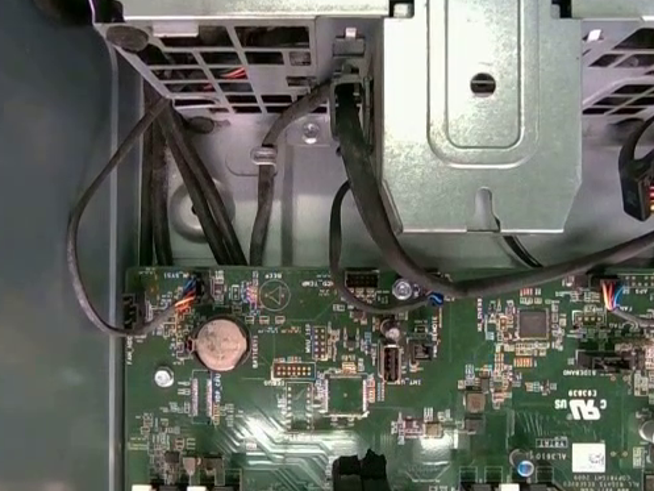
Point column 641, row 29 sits 13.8 cm from the camera.
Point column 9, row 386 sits 13.7 cm from the camera.
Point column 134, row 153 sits 21.4 cm from the camera.
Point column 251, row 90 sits 18.5 cm from the camera.
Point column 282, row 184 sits 22.3 cm from the camera.
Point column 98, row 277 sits 18.9 cm from the camera.
